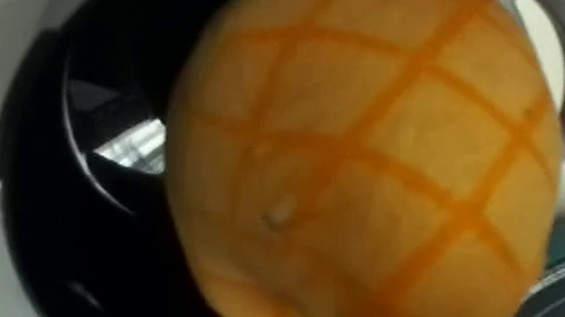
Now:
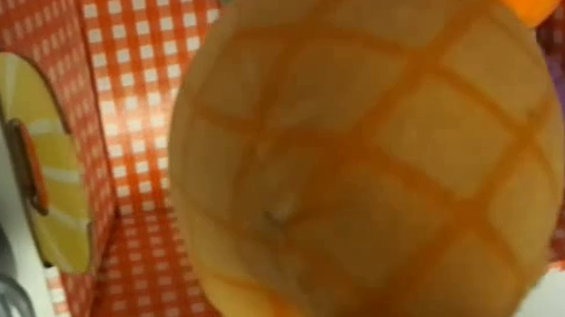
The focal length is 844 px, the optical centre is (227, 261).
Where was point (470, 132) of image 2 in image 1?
moved
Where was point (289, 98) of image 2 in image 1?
moved
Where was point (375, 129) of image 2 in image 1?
moved
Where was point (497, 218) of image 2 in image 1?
moved
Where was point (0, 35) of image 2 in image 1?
out of view
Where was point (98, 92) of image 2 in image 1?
out of view
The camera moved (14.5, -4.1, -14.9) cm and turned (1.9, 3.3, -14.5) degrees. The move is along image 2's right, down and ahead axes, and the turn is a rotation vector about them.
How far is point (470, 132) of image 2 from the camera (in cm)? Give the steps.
Same point in image 1: it moved, so can't triangulate
Depth by eye: about 13.6 cm
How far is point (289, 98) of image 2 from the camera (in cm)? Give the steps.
Same point in image 1: it moved, so can't triangulate
Depth by eye: about 13.8 cm
